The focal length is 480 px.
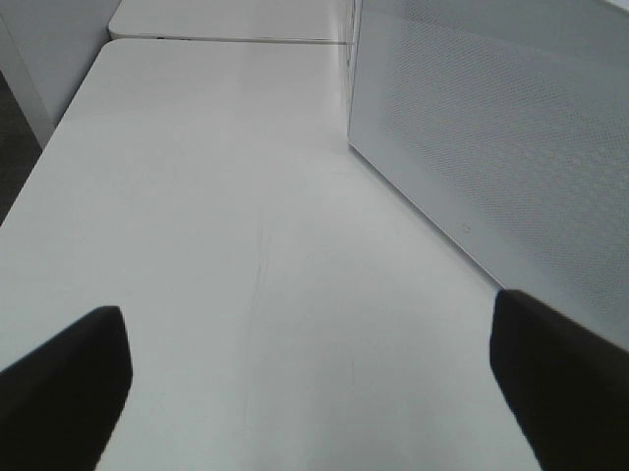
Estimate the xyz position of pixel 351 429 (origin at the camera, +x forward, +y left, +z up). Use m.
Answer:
(0.352, -0.028, -0.155)

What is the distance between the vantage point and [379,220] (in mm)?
487

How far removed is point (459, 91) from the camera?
0.380m

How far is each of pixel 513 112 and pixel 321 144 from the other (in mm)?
256

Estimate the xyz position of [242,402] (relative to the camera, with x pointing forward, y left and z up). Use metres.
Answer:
(0.363, 0.052, -0.141)

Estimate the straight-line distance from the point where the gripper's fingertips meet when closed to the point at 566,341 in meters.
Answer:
0.056

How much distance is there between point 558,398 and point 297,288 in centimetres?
34.4

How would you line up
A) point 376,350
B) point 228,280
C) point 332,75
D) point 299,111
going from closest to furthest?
point 376,350 → point 228,280 → point 299,111 → point 332,75

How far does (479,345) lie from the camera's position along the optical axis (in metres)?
0.397

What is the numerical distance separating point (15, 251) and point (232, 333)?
22.6cm

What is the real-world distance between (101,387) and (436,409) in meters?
0.311

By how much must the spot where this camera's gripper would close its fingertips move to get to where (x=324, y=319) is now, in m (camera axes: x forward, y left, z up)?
(0.290, -0.010, -0.058)

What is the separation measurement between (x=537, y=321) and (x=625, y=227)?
25.5cm

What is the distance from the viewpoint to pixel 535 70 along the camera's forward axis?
0.316 metres

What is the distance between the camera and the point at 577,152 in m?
0.315

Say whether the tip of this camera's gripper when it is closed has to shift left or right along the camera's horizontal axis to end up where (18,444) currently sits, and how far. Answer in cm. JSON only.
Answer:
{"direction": "left", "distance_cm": 4.7}

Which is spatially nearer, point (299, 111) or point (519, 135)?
point (519, 135)

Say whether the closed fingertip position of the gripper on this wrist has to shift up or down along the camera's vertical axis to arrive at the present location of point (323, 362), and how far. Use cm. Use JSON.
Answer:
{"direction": "down", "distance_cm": 8.6}

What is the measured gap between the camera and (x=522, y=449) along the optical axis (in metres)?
0.344

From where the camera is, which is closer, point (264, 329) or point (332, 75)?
point (264, 329)

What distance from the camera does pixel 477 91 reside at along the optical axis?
14.36 inches

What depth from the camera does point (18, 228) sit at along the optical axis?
0.474 metres

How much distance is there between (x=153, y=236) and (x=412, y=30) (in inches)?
11.75

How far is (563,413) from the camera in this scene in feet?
0.305

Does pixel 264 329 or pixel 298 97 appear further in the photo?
pixel 298 97

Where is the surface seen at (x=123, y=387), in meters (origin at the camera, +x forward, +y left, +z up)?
(0.117, 0.045, -0.041)

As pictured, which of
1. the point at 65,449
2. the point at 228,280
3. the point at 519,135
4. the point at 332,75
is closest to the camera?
the point at 65,449
